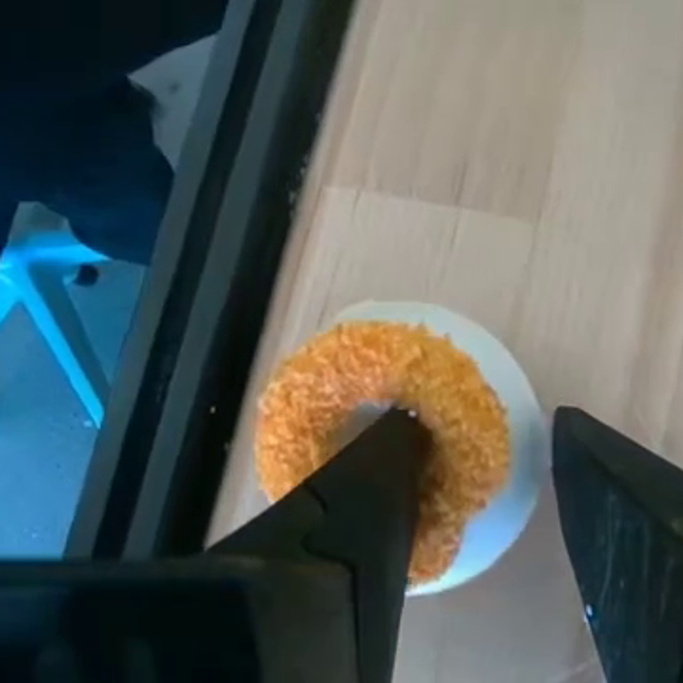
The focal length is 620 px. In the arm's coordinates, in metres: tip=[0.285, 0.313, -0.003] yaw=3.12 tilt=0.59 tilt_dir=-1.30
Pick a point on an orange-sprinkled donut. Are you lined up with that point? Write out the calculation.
Orange-sprinkled donut: pixel (463, 422)
Spot straight below the gripper: (493, 444)
Gap right in the picture: about -0.003 m
Gap up in the picture: about 0.003 m
Picture right, in the arm's axes = (cos(yaw), sin(yaw)) = (cos(3.12), sin(3.12)) = (-1.000, 0.022)
Picture up, in the arm's axes = (-sin(yaw), cos(yaw)) = (-0.022, -1.000)
Move = gap right * picture right + gap up * picture up = -0.003 * (-1.000, 0.022) + 0.003 * (-0.022, -1.000) = (0.003, -0.003) m
Target = tip + move = (0.285, 0.313) + (0.003, -0.003) = (0.288, 0.310) m
Distance to move = sqrt(0.003^2 + (-0.003)^2) = 0.004 m
Lined up (within 0.02 m)? 0.004 < 0.02, so yes
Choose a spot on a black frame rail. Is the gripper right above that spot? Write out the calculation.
Black frame rail: pixel (217, 285)
Spot straight below the gripper: (493, 444)
Gap right in the picture: about -0.057 m
Gap up in the picture: about 0.033 m
Picture right, in the arm's axes = (cos(yaw), sin(yaw)) = (cos(3.12), sin(3.12)) = (-1.000, 0.022)
Picture up, in the arm's axes = (-sin(yaw), cos(yaw)) = (-0.022, -1.000)
Move = gap right * picture right + gap up * picture up = -0.057 * (-1.000, 0.022) + 0.033 * (-0.022, -1.000) = (0.056, -0.034) m
Target = tip + move = (0.285, 0.313) + (0.056, -0.034) = (0.341, 0.279) m
Distance to move = sqrt(0.056^2 + (-0.034)^2) = 0.066 m
Lined up (within 0.02 m)? 0.066 >= 0.02, so no
